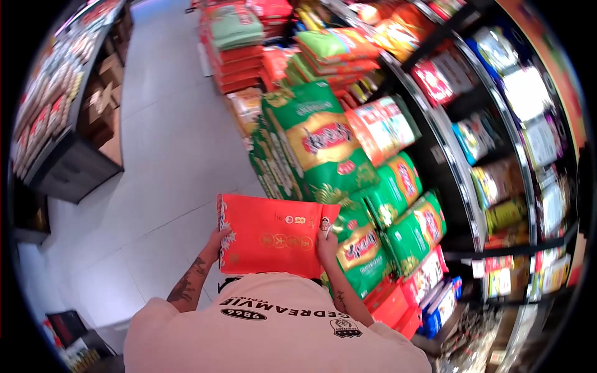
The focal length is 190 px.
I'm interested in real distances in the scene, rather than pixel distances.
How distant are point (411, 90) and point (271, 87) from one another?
1.070 metres

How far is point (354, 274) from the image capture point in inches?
41.38

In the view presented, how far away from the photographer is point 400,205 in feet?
3.818

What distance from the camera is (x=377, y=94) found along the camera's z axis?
1.187 meters

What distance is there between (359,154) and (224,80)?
1275 mm

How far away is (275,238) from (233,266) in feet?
0.531

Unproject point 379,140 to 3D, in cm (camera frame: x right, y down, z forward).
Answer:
(46.3, -28.8, 103.1)

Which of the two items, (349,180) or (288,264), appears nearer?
(288,264)

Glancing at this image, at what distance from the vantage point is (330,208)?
588 millimetres

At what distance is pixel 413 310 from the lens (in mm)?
929

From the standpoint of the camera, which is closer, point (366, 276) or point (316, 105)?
point (316, 105)

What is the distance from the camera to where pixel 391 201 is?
1.154m

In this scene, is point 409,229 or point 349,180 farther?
point 409,229

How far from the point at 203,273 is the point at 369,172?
0.778 meters

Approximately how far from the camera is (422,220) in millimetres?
1074

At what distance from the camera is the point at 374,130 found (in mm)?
1032

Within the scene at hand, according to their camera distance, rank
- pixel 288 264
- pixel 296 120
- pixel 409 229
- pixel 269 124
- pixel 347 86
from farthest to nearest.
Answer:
pixel 347 86
pixel 409 229
pixel 269 124
pixel 296 120
pixel 288 264

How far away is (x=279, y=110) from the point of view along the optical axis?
80.2 centimetres

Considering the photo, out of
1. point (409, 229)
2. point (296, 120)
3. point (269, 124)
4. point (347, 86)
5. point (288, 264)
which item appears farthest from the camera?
point (347, 86)

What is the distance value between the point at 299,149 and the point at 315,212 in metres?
0.338

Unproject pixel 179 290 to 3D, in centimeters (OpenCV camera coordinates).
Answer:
(-30.1, 25.3, 35.8)

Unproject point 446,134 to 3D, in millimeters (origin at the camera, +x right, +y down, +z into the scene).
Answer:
(851, -322, 841)

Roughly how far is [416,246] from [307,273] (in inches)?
34.45
